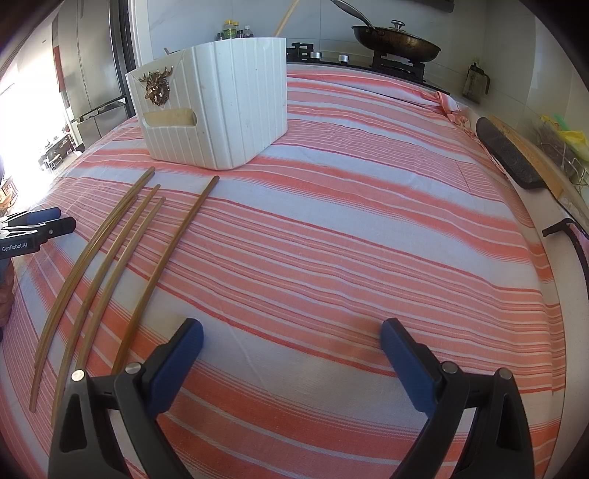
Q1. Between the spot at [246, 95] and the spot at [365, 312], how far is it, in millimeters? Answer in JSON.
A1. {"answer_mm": 192}

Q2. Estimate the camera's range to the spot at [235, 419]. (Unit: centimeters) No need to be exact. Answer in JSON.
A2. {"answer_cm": 8}

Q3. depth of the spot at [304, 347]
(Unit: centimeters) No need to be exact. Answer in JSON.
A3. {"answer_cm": 11}

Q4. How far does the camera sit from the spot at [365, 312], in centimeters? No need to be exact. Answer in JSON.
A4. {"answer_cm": 12}

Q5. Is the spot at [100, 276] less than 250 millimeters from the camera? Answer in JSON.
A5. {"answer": true}

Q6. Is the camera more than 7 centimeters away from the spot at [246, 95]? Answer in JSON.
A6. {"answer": true}

